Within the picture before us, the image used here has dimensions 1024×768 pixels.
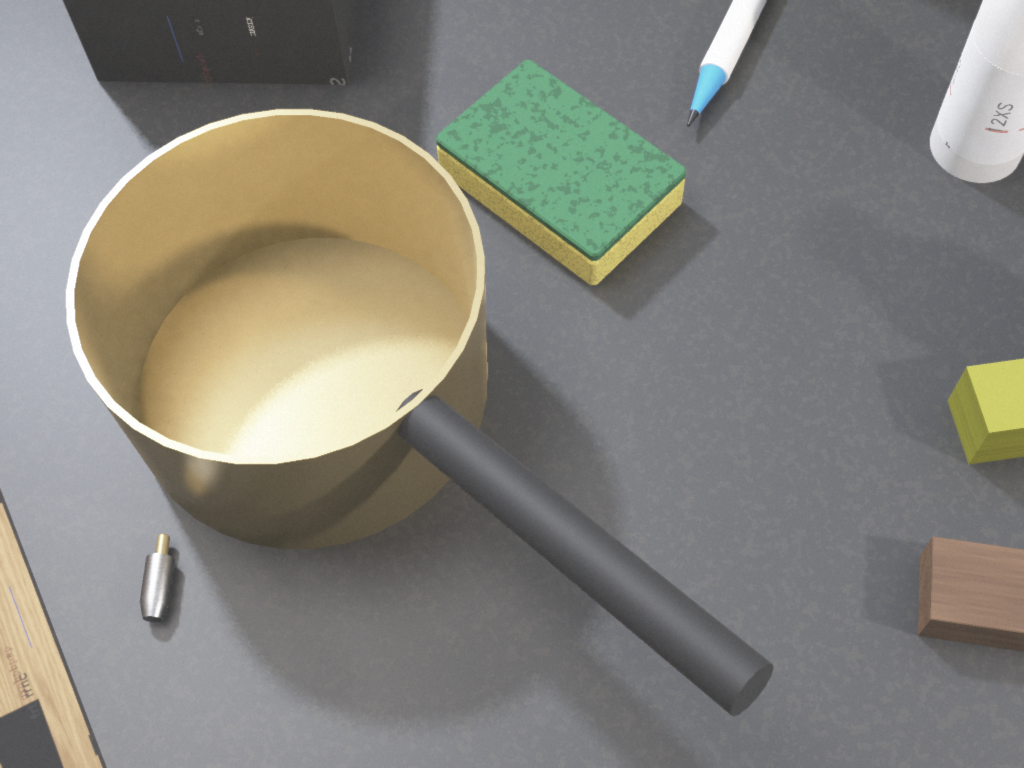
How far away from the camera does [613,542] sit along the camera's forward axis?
1.586 ft

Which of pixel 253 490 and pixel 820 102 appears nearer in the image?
pixel 253 490

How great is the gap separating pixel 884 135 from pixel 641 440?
21.6cm

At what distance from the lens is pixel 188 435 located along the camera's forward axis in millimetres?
626

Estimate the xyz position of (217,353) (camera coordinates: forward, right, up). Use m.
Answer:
(0.646, -0.139, 0.014)

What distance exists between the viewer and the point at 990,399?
0.59m

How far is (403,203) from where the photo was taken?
0.63 meters

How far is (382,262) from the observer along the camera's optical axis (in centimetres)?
66.8

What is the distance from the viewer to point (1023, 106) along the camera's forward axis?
63.5 cm

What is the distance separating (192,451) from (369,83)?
27.9cm

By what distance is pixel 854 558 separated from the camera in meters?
0.59

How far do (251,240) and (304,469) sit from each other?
0.18 m

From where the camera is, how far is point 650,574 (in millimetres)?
473

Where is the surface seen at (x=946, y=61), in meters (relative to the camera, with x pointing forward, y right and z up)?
(0.724, 0.229, 0.170)

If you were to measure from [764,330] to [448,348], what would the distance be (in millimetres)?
150

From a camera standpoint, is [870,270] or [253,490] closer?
[253,490]

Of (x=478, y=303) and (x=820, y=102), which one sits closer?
(x=478, y=303)
